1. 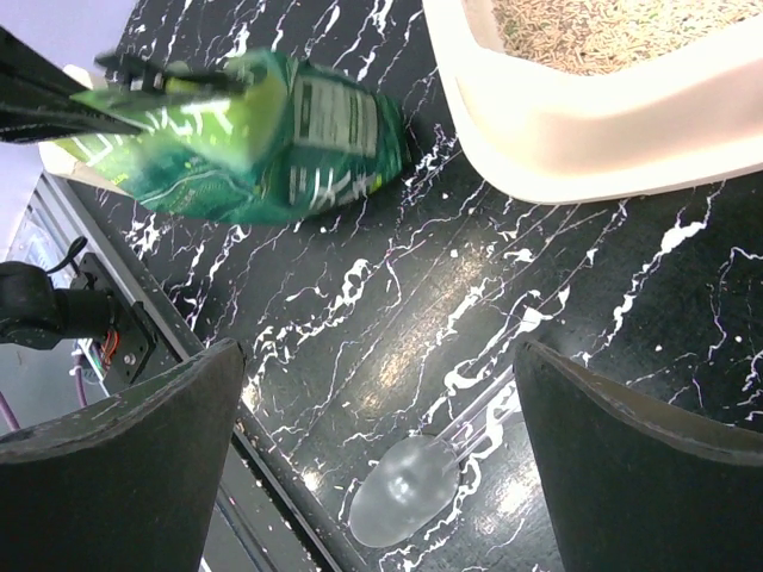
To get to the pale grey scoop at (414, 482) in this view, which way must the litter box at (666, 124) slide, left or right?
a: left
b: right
a
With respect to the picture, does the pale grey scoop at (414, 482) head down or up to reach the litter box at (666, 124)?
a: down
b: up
b
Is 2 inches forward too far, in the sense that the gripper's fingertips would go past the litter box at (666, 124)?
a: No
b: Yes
a
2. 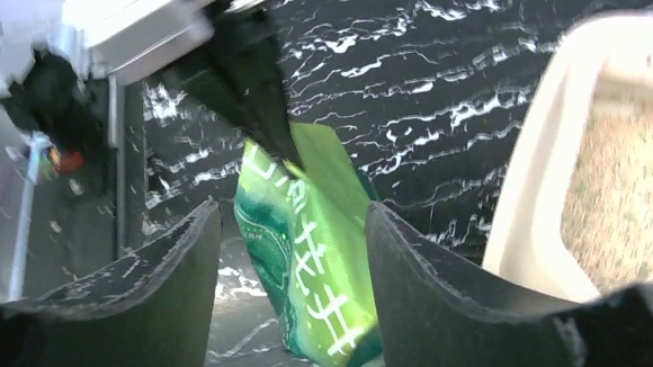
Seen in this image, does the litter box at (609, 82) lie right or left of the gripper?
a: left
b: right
b
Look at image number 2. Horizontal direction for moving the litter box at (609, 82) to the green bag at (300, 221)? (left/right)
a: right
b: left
b
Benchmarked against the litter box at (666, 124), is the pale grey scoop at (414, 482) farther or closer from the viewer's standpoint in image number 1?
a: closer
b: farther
b
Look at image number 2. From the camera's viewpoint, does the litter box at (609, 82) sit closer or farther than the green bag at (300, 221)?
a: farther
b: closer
a
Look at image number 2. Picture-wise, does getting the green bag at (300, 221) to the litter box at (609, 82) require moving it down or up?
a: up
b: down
a
